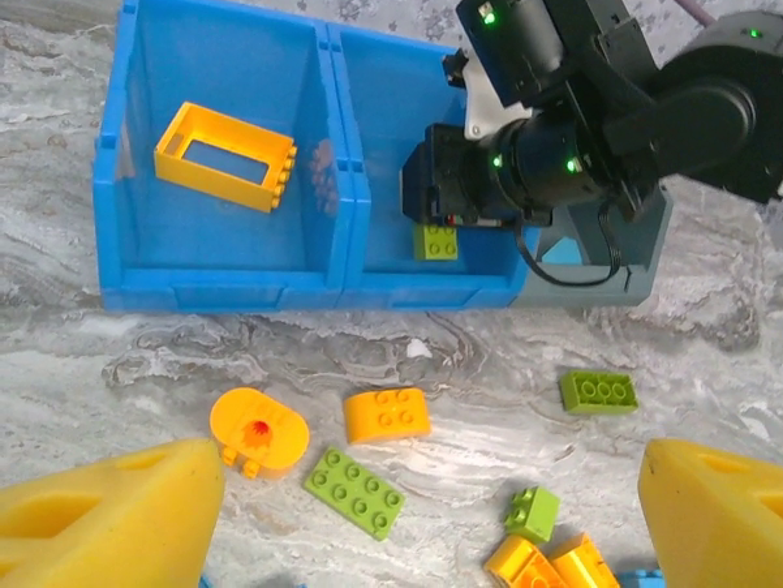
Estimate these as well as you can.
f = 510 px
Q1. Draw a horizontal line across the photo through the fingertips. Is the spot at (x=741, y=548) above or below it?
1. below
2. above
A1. 1.

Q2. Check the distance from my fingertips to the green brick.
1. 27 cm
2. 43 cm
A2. 1.

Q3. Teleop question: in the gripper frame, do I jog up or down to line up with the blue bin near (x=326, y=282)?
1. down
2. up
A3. 1.

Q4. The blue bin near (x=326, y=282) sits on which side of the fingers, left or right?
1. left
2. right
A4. 1.

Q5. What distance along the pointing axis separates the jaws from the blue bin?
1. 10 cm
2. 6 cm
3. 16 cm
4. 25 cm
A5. 4.

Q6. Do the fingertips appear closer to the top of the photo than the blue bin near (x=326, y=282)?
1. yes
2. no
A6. 2.

